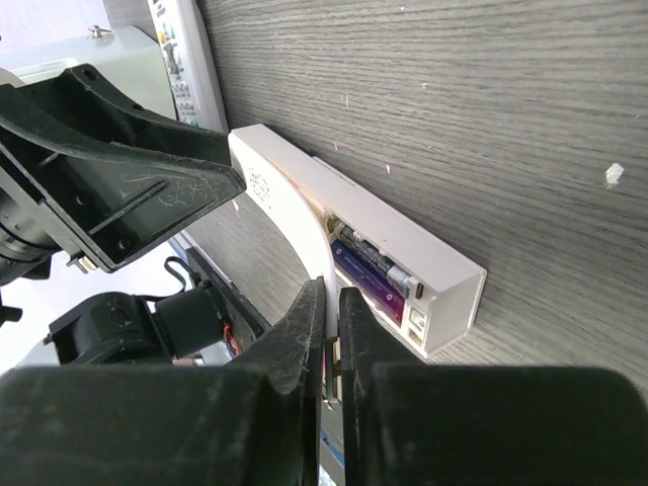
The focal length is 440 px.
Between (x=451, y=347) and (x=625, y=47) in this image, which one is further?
(x=451, y=347)

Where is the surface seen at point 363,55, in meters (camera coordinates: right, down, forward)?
(0.014, -0.066, 0.153)

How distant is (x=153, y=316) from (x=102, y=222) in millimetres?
231

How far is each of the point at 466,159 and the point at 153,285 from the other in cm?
69.7

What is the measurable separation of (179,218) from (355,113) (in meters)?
0.12

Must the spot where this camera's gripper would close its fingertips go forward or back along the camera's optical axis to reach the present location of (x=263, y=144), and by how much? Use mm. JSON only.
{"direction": "forward", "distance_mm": 60}

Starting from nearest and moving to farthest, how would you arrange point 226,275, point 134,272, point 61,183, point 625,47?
point 625,47 → point 61,183 → point 226,275 → point 134,272

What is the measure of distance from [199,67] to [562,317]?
234 mm

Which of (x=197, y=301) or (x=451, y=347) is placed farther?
(x=197, y=301)

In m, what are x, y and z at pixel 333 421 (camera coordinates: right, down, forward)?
(0.007, 0.126, 0.307)

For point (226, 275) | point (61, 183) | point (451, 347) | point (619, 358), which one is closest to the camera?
point (619, 358)

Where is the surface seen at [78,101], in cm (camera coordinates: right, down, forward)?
(-13.9, -8.0, 25.2)

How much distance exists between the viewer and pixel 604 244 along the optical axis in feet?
0.33

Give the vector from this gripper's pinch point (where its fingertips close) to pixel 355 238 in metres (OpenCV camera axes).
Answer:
(0.008, -0.019, 0.004)

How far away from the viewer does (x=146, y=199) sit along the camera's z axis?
22.7 centimetres

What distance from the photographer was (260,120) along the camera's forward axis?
24.6 centimetres

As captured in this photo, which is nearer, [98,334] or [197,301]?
[98,334]

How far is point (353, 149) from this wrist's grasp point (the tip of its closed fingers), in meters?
0.06

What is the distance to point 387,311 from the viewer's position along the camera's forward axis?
0.475 ft

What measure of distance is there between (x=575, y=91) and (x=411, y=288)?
6.7cm

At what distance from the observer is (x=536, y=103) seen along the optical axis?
10.4 centimetres

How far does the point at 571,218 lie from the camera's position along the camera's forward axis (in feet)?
0.35

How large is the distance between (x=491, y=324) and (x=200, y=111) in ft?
0.68

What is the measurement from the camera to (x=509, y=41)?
105 millimetres

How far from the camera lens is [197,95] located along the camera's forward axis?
26.3 cm

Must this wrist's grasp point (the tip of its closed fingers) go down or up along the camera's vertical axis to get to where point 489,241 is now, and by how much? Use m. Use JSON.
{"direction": "up", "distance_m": 0.018}

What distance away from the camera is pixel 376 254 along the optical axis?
145mm
